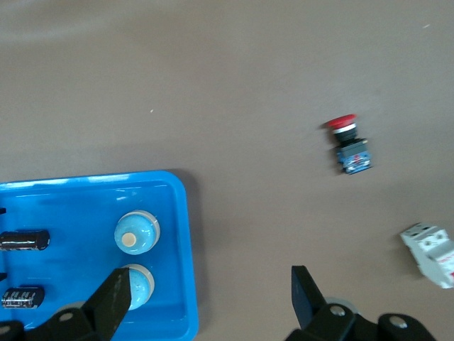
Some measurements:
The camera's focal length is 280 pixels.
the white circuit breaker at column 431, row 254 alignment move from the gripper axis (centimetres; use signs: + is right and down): [27.7, 7.0]
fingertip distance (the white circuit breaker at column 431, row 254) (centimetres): 33.8
